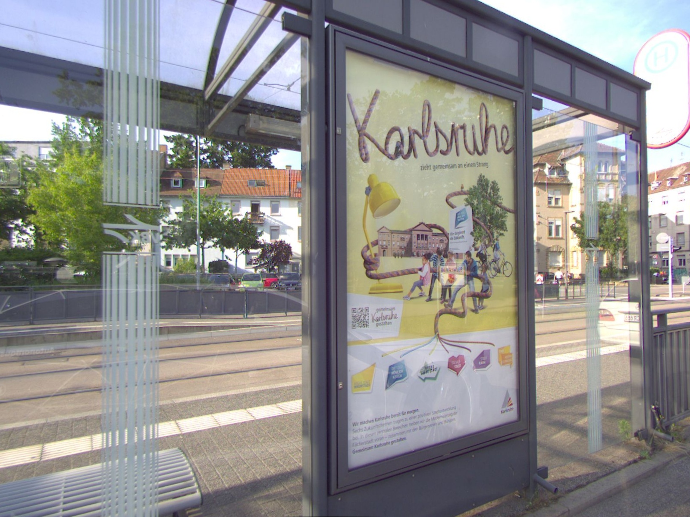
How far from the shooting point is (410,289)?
1.93 m

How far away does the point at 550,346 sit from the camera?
6539mm

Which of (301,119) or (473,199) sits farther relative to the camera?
(473,199)

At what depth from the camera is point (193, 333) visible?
9.95m

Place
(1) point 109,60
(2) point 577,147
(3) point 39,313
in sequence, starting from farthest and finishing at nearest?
(3) point 39,313 > (2) point 577,147 > (1) point 109,60

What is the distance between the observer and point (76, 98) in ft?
4.33

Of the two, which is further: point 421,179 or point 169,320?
point 169,320

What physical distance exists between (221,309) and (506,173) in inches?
475

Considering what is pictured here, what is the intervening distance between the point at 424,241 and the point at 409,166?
36cm

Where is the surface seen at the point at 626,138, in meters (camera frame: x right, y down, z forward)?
(2.13, -0.87, 3.28)

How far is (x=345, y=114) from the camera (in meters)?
1.73

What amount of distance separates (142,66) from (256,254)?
2.28 feet

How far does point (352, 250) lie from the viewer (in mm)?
1695

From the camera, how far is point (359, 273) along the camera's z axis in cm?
172

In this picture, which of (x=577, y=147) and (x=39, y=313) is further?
(x=39, y=313)

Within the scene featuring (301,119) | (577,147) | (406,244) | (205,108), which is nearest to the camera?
(205,108)

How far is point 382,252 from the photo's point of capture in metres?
1.84

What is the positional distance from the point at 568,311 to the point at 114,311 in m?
14.8

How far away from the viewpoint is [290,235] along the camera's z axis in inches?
66.2

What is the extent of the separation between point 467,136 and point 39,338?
31.4 ft

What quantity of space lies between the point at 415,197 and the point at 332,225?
0.59 metres

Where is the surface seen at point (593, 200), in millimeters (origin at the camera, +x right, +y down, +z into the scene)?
(1667, -372, 2900)

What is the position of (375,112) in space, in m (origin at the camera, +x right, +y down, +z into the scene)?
(0.13, -0.61, 1.85)
